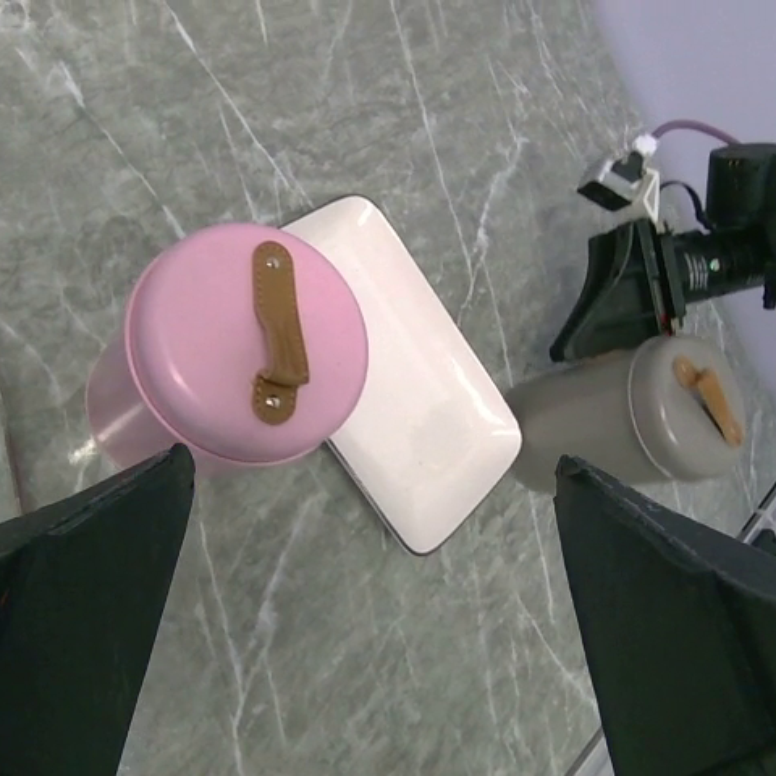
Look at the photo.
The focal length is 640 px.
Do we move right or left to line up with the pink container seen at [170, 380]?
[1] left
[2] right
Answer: 1
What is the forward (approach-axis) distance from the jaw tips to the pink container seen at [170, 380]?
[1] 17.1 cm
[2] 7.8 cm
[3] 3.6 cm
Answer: 2
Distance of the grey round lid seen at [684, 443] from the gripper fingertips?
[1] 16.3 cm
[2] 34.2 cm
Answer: 2
